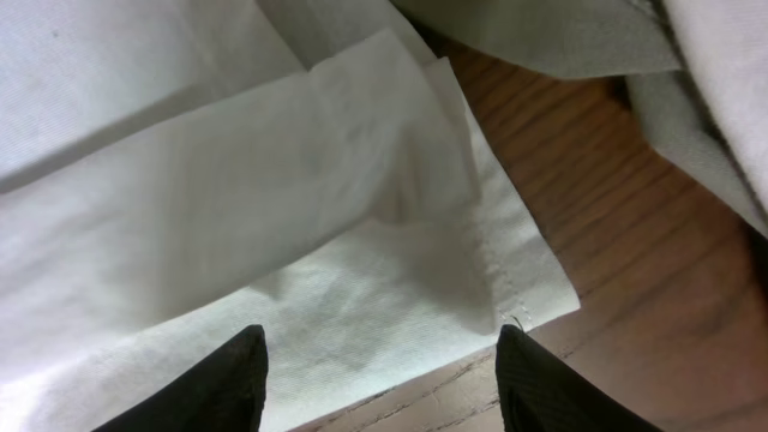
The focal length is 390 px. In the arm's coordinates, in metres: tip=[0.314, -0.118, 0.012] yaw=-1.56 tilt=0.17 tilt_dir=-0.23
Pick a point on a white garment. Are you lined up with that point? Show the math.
White garment: pixel (169, 217)
Where the gripper would land: (376, 308)
Error right in the image ≈ -0.059 m
Error up in the image ≈ 0.029 m
Image right, in the arm's axes = (cos(yaw), sin(yaw)) = (cos(-1.56), sin(-1.56)) = (0.011, -1.000)
Image up, in the arm's axes = (-sin(yaw), cos(yaw)) = (1.000, 0.011)
Move = error right × image right + error up × image up = -0.059 × (0.011, -1.000) + 0.029 × (1.000, 0.011) = (0.028, 0.059) m
Target = tip + move = (0.314, -0.118) + (0.028, 0.059) = (0.342, -0.059) m
Distance to move = √(0.028² + 0.059²) = 0.065 m
Lined up (within 0.02 m)? 0.065 ≥ 0.02, so no
